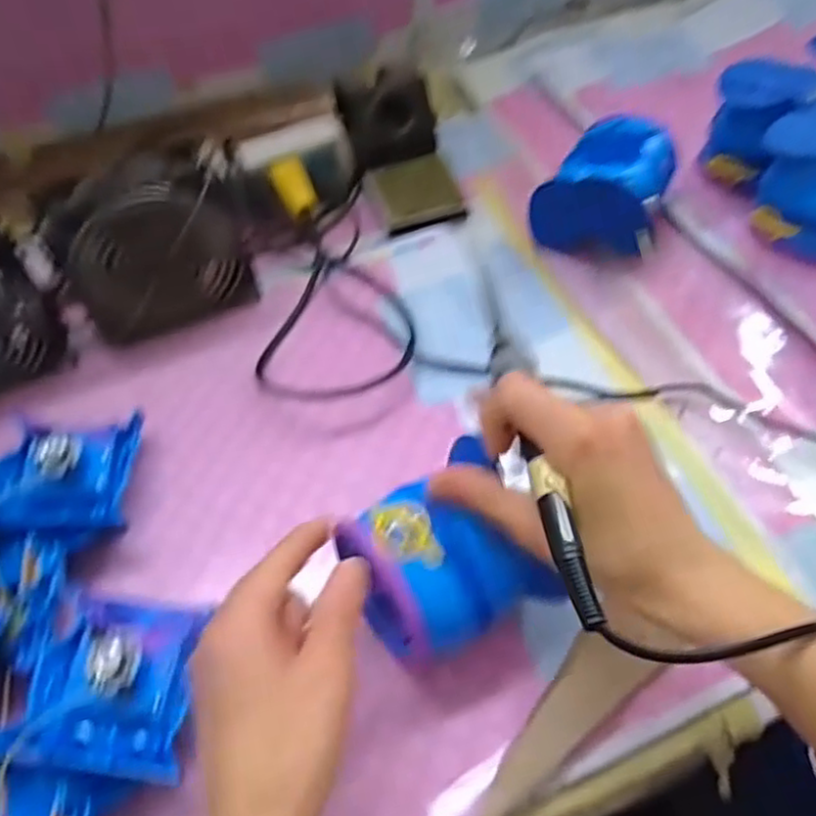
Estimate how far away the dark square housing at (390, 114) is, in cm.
57.8
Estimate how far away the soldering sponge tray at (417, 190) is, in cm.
57.7
